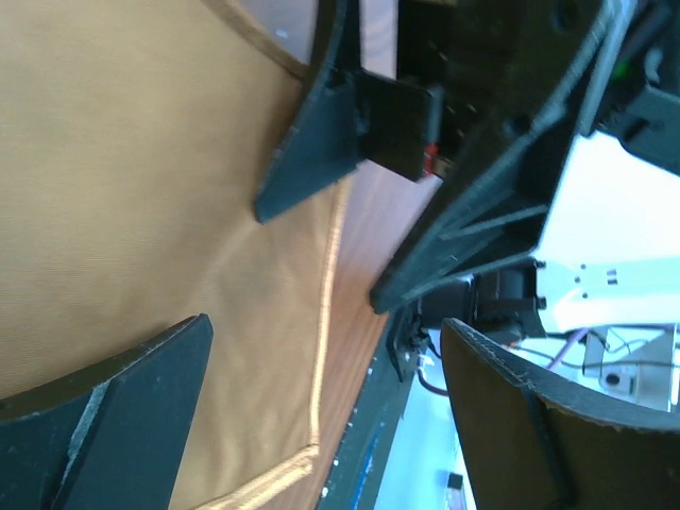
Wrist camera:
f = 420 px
**Question:** How far is point (658, 218) from me, looking through this camera?
**Answer:** approx. 105.5 centimeters

**Question:** How far is point (184, 116) from me, looking through this camera?
**Answer:** approx. 17.4 centimeters

**Question:** How far is point (410, 472) from me, looking through this camera?
**Answer:** approx. 52.9 centimeters

**Question:** How far is point (162, 349) from me, looking through this camera?
**Answer:** approx. 10.7 centimeters

